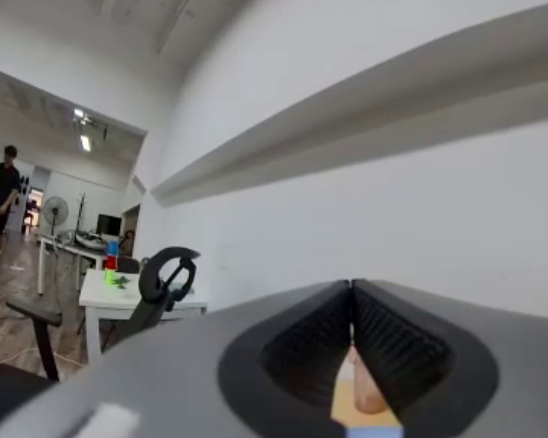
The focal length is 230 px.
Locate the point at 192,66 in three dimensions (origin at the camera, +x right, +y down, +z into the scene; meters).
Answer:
(-1.076, -1.744, 2.391)

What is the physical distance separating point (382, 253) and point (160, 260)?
0.543 m

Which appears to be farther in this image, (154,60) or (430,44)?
(154,60)

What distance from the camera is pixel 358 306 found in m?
0.106

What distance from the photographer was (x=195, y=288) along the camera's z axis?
54.55 inches

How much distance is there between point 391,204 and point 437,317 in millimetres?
488

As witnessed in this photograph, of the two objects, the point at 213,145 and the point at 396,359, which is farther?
the point at 213,145

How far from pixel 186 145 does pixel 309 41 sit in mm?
1121

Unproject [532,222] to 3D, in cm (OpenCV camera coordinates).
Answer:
(45.1, 3.6, 24.9)

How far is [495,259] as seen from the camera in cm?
30.3

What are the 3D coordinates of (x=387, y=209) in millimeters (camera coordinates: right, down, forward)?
(269, -17, 503)

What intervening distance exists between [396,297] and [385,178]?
1.643 feet

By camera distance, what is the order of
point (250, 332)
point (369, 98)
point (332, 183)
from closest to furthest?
point (250, 332) < point (369, 98) < point (332, 183)

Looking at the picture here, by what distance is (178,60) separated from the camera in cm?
246.0

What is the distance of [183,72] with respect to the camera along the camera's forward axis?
2.590 m

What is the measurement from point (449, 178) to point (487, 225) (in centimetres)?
13.0

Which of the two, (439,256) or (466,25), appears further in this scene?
(439,256)

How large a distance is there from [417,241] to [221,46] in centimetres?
197.2

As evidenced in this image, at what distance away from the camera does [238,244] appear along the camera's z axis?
1.046 meters

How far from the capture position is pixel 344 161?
24.64 inches

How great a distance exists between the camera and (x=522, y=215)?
0.863 feet

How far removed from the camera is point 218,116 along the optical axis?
1.089 meters

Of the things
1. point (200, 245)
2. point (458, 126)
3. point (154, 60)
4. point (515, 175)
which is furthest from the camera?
point (154, 60)
